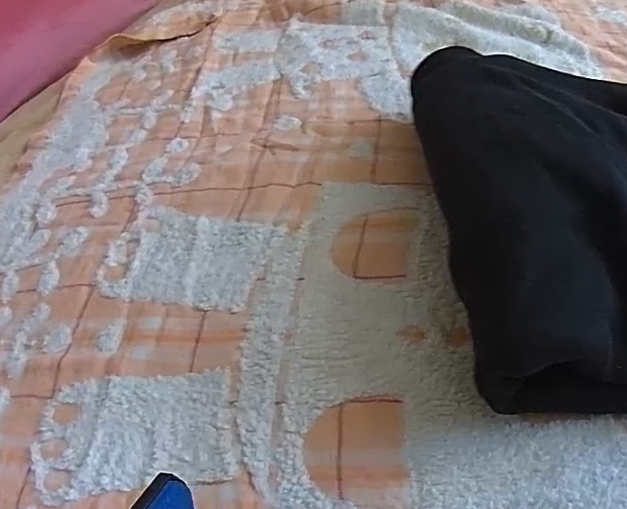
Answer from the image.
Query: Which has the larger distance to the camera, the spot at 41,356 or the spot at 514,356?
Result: The spot at 41,356.
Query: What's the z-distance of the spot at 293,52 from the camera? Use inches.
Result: 19 inches.
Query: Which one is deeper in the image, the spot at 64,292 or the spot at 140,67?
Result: The spot at 140,67.
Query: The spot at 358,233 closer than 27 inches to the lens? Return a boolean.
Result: True
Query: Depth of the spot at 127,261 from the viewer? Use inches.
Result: 13 inches.
